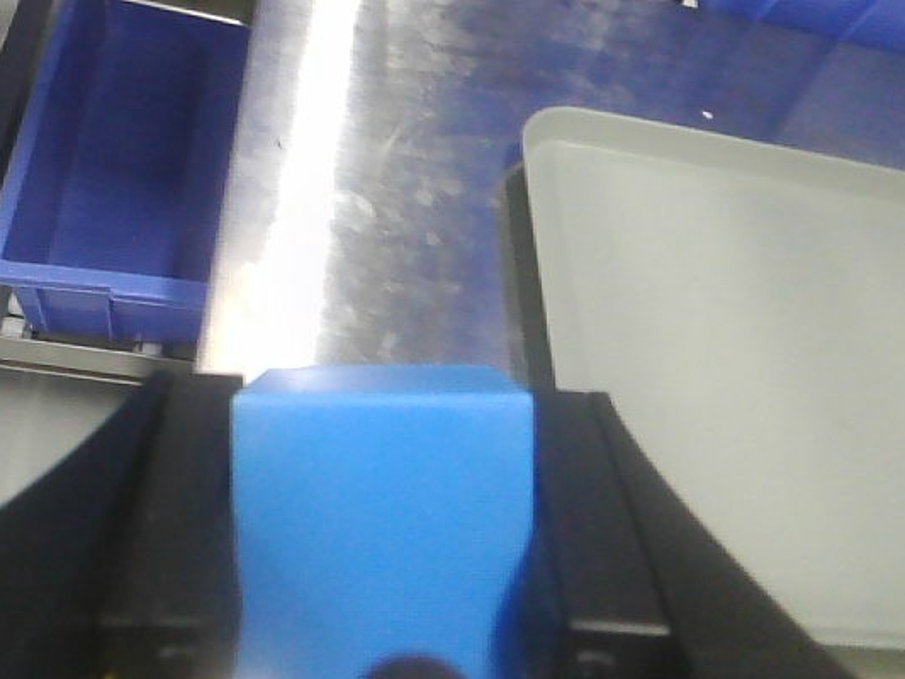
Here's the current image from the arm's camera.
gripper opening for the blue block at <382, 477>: 32 millimetres
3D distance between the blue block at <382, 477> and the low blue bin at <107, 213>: 992 millimetres
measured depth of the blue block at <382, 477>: 91 millimetres
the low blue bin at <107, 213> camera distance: 1029 millimetres
